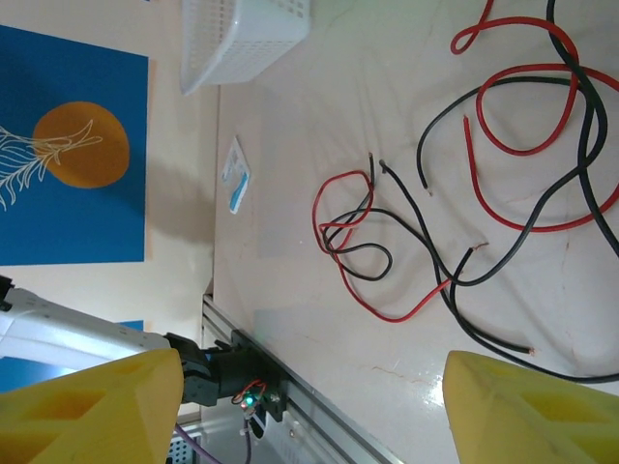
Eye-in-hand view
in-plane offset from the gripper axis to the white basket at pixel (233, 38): left: 8.0 cm; up: 7.6 cm
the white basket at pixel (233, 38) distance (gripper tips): 37.8 cm
